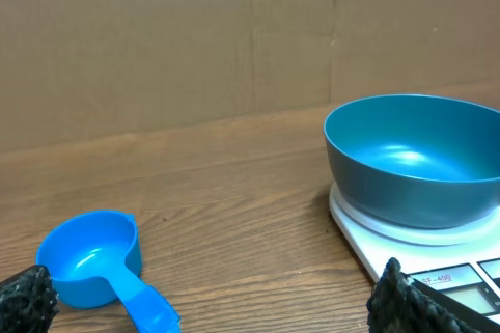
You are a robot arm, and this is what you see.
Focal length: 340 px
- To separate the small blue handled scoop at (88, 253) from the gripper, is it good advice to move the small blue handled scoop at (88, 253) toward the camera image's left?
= yes
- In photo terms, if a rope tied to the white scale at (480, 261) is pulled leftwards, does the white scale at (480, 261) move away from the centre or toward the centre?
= toward the centre
